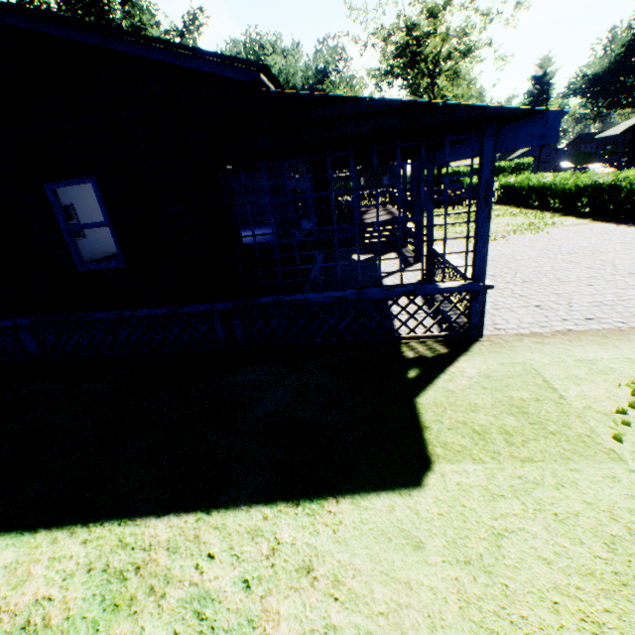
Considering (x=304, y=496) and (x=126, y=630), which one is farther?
(x=304, y=496)

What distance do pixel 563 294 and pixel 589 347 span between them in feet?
8.73

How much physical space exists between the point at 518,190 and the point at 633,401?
2441cm

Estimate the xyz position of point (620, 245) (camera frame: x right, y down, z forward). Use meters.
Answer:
(9.97, -2.37, 10.45)

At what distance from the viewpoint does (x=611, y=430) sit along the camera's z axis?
3635mm

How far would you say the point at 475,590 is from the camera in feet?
7.89

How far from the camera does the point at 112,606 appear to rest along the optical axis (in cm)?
259

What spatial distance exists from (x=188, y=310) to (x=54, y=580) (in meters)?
4.22

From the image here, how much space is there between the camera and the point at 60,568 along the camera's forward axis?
115 inches

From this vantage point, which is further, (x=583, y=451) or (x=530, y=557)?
(x=583, y=451)

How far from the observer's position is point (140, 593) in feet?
8.71

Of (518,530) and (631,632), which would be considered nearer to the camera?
(631,632)

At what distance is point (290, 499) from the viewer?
330 centimetres

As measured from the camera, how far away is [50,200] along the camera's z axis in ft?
18.9

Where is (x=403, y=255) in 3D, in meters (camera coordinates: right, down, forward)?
(3.45, -2.49, 12.76)

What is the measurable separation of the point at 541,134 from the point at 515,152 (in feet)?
269

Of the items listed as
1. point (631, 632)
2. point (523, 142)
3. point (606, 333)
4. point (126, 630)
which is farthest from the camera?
point (606, 333)

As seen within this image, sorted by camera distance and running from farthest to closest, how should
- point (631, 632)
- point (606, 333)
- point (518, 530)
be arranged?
point (606, 333) → point (518, 530) → point (631, 632)

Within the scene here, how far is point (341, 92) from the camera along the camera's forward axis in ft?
238

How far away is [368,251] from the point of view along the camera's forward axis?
1382 cm

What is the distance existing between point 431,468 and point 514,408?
1.57m

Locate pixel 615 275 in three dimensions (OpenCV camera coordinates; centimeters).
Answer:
(756, -107, 805)

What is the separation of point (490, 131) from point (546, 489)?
184 inches
